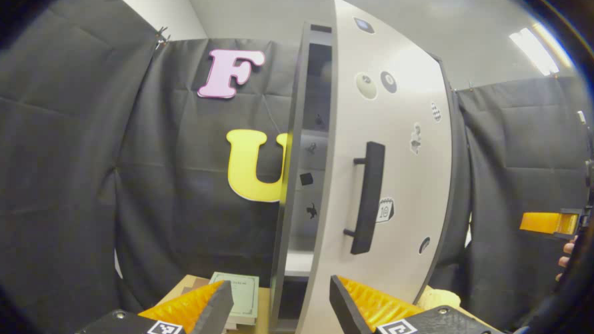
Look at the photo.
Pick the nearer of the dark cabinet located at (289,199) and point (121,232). the dark cabinet located at (289,199)
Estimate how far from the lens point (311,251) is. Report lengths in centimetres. about 53.3 cm
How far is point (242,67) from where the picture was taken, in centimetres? about 92.5 cm
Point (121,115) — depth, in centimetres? about 70.7 cm
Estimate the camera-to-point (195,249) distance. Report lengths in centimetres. about 78.0 cm
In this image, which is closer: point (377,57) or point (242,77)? point (377,57)
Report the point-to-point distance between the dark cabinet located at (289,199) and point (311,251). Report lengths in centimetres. about 25.9 cm
